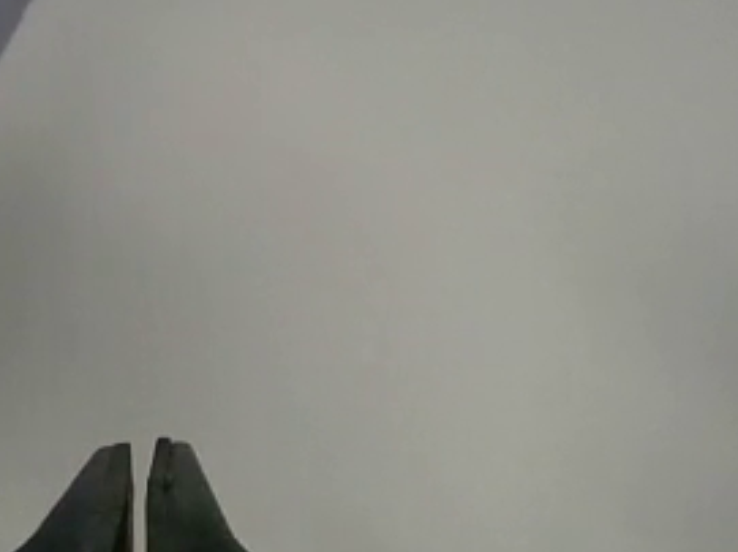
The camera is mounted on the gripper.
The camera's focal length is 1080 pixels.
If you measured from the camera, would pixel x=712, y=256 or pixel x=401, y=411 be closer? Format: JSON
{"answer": "pixel x=712, y=256"}
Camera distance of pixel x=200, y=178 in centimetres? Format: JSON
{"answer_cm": 37.6}
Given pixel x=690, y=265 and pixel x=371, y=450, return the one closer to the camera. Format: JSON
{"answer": "pixel x=690, y=265"}
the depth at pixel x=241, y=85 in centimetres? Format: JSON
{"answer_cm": 37.6}
